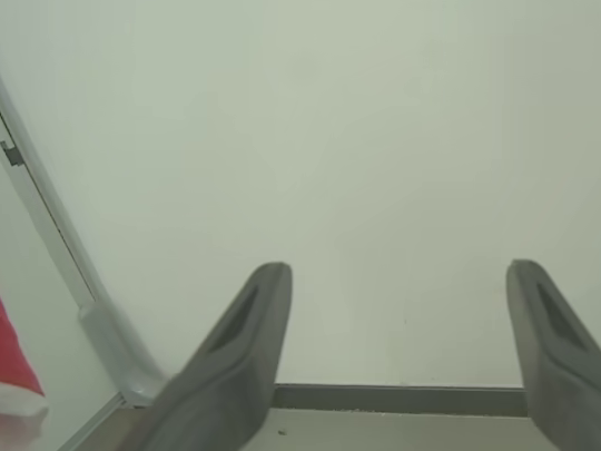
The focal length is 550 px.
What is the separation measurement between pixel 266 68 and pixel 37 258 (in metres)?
0.47

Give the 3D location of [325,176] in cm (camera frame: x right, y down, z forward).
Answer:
(3.3, -5.9, 69.9)

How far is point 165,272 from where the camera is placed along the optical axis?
2.941 feet

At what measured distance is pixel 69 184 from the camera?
896 millimetres

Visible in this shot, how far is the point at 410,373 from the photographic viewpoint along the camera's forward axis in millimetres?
781

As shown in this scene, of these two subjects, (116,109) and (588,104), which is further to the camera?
(116,109)

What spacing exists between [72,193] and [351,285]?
43.8 cm

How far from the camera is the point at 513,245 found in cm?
62.1

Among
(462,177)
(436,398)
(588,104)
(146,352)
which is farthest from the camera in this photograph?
(146,352)

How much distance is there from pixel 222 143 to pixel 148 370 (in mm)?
469

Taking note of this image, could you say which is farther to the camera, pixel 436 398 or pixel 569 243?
pixel 436 398

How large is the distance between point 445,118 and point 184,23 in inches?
12.60

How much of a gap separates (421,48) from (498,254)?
24.9 centimetres

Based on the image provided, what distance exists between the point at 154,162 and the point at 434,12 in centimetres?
42.9

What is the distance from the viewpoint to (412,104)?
60.6cm

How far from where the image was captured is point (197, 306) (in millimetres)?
903

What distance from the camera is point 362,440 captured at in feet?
2.59

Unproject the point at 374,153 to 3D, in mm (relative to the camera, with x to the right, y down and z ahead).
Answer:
(87, -84, 654)

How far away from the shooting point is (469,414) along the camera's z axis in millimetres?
759

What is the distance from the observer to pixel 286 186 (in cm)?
73.0

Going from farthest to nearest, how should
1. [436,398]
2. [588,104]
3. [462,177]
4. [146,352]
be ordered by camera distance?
[146,352]
[436,398]
[462,177]
[588,104]

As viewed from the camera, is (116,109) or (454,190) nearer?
(454,190)

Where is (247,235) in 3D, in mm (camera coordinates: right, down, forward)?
(-68, 15, 794)
